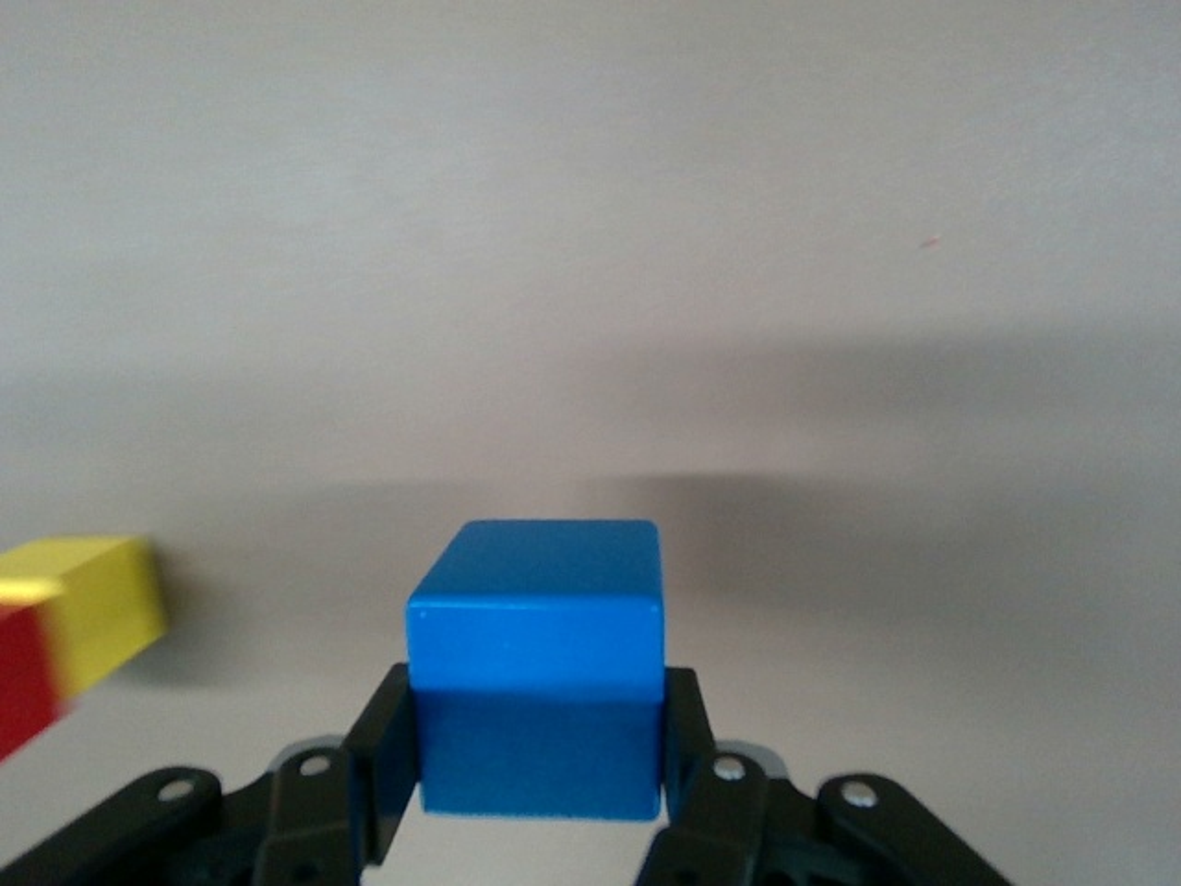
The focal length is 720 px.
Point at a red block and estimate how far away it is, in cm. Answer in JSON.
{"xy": [21, 682], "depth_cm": 25.4}
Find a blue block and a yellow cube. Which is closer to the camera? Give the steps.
Blue block: pixel (536, 682), depth: about 13.8 cm
Yellow cube: pixel (100, 619), depth: about 28.8 cm
Comparison: 13.8 < 28.8
Answer: blue block
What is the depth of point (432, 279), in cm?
27.9
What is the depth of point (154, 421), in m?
0.306
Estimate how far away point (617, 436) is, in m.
0.287
